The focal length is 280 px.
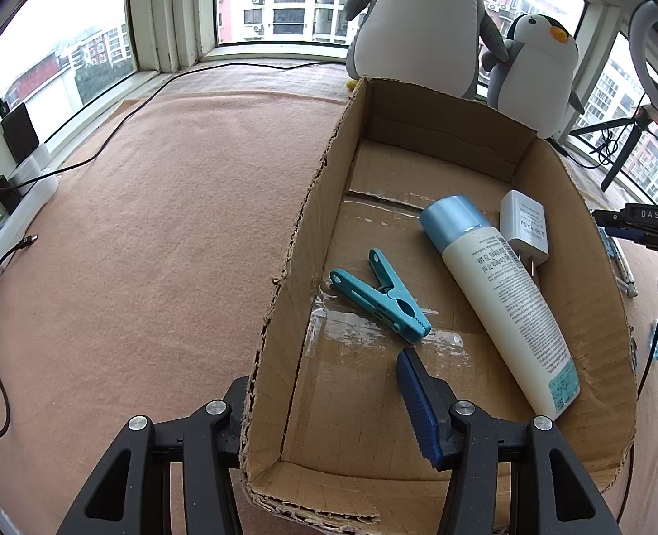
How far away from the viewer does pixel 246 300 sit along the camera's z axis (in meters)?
0.144

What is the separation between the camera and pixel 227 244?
16.2cm

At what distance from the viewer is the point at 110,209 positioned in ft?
0.575

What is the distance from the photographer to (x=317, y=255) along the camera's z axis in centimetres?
12.8

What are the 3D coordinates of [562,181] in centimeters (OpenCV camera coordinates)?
(17.7, -6.9, 15.0)

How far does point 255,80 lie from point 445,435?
0.432 m

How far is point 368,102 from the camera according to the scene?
19.7cm

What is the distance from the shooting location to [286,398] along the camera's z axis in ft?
0.333

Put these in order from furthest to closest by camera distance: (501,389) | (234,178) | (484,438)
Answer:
(234,178), (501,389), (484,438)

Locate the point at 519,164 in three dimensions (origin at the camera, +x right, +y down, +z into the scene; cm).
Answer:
(17.7, -9.9, 20.3)

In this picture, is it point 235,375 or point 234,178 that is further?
point 234,178

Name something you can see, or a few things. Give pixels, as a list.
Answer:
- cardboard box (288, 315)

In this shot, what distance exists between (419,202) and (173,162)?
8.19 inches

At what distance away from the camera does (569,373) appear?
3.79 inches

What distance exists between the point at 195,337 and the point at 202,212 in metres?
0.088

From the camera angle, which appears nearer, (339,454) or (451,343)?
(339,454)

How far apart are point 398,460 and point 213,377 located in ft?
0.314

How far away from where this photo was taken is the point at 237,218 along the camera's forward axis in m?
0.174
